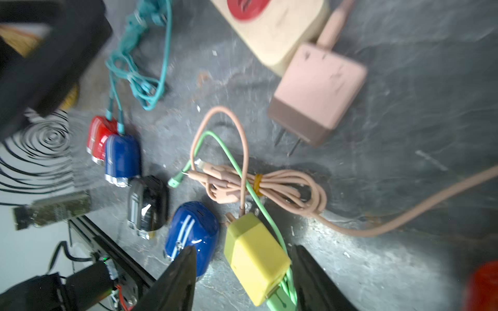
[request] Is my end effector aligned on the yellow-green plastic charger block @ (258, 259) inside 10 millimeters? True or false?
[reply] false
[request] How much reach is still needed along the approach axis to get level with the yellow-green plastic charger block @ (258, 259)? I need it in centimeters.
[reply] 1.1
